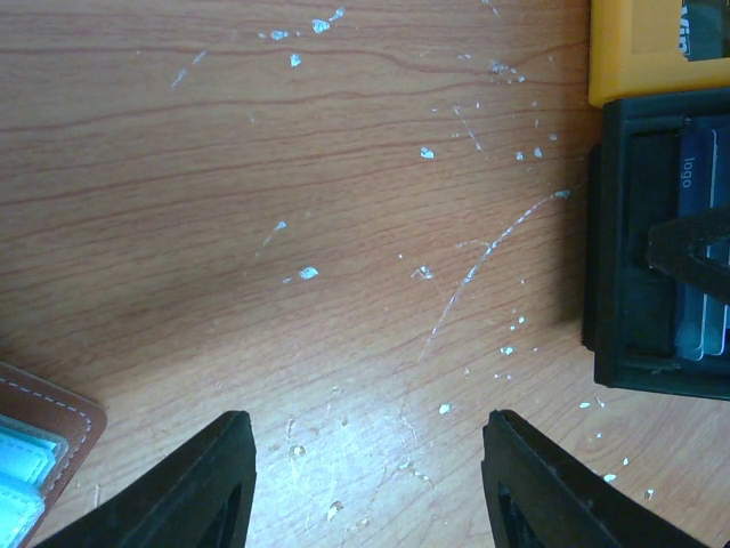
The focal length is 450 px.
<question>How far is the surface at <184, 488> from me, looking through this camera?</question>
<answer>66mm.</answer>
<question>Need depth of the surface at <706, 218> from the camera.</question>
<answer>149mm.</answer>
<question>Range to the surface at <365, 337>?</question>
<answer>162mm.</answer>
<question>Give the depth of the surface at <394, 206> relative to the camera.</question>
<answer>168mm.</answer>
<question>Camera distance of the surface at <670, 104>?</question>
<answer>176mm.</answer>
<question>Estimate the camera's range to the surface at <475, 404>.</question>
<answer>188mm.</answer>
<question>Checking: how far is the surface at <371, 480> from my camera right now?</question>
<answer>164mm.</answer>
